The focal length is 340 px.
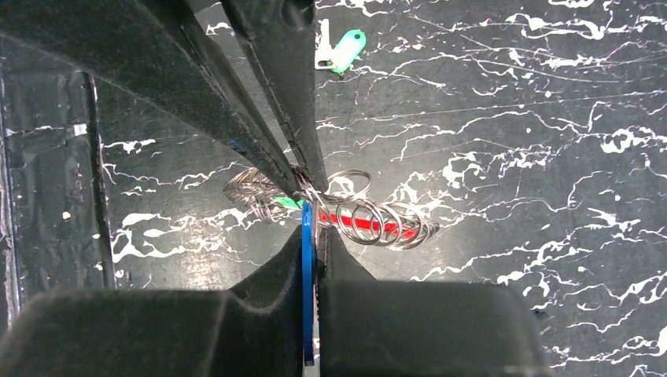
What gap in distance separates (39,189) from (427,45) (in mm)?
378

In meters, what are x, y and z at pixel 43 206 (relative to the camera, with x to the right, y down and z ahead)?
(-0.243, 0.012, 0.282)

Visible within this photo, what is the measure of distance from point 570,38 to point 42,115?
53.0 centimetres

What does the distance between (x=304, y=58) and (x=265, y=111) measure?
241 millimetres

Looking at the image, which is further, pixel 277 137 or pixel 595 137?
pixel 595 137

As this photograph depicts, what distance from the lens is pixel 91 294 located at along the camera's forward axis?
33 millimetres

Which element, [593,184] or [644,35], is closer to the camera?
[593,184]

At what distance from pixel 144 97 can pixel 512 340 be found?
8.1 cm

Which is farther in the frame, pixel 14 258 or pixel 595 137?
pixel 595 137

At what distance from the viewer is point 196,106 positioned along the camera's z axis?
0.272 ft

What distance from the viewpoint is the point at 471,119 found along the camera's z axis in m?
0.347

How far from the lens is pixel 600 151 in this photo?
0.368 m

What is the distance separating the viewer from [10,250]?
0.896 ft

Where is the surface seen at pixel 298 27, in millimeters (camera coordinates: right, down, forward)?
(-8, -38, 77)

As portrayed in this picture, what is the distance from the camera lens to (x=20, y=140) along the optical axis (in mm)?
283

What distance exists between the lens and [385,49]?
0.339 metres

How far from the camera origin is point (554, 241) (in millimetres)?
350

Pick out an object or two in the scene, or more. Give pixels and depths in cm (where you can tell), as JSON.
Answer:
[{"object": "blue-headed key", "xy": [307, 298]}, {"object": "green-headed key", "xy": [342, 52], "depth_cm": 32.8}, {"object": "red-headed key", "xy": [359, 222]}]
